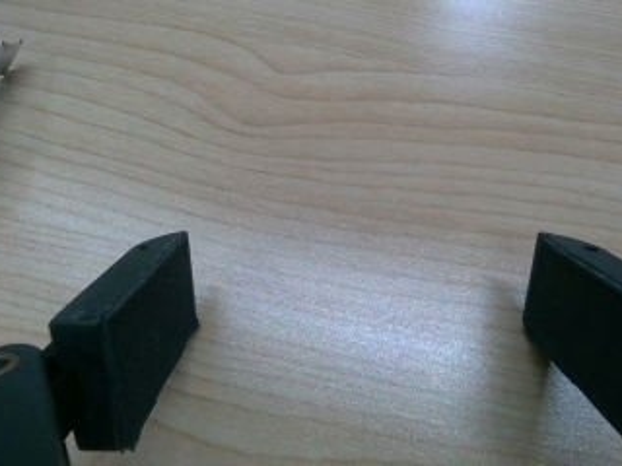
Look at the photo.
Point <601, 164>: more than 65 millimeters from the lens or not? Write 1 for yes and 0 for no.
1
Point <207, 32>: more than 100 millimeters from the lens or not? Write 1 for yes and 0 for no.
1
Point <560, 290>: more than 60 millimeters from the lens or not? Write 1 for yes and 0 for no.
1
